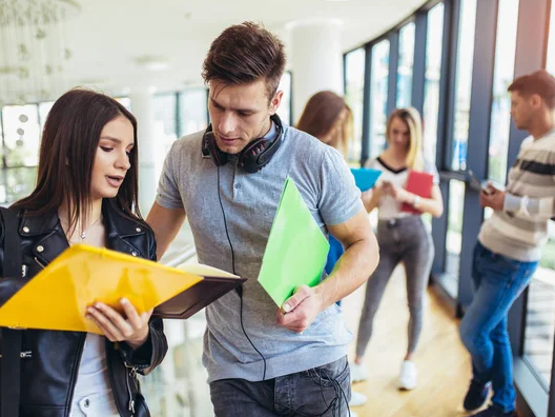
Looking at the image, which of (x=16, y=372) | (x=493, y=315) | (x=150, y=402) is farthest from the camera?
(x=493, y=315)

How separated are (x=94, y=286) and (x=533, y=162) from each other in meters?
2.17

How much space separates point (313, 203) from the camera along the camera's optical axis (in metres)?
1.34

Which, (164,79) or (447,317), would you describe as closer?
(447,317)

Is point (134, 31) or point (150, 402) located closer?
point (150, 402)

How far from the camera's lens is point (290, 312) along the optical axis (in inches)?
46.0

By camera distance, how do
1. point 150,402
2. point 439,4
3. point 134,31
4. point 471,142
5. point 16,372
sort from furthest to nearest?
point 134,31 → point 439,4 → point 471,142 → point 150,402 → point 16,372

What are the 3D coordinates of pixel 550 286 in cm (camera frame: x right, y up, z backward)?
(151, -43, -299)

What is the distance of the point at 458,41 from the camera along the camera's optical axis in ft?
15.8

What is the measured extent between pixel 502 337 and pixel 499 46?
221 cm

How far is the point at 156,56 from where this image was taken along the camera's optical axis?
984 centimetres

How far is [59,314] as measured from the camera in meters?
0.96

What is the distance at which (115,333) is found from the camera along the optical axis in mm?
985

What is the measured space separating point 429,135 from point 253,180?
4.75 meters

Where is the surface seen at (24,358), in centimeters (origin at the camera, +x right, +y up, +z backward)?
(-51, -30, -108)

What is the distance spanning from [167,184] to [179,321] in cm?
109

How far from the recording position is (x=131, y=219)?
1.29 m

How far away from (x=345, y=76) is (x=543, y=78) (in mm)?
7227

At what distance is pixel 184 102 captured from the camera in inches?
642

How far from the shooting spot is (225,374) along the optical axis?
1368mm

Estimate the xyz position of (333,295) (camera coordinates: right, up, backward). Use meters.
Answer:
(0.13, -0.20, -1.27)

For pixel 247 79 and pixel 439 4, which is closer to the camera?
pixel 247 79

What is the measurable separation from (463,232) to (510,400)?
1.70 metres
